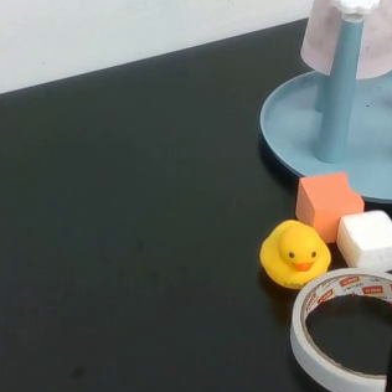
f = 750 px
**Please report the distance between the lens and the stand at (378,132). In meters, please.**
0.668

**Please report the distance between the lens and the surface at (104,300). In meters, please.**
0.502

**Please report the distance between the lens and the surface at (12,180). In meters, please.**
0.596

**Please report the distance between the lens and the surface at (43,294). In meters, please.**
0.504

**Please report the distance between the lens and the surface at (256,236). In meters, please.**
0.557

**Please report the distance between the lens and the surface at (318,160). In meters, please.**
0.632

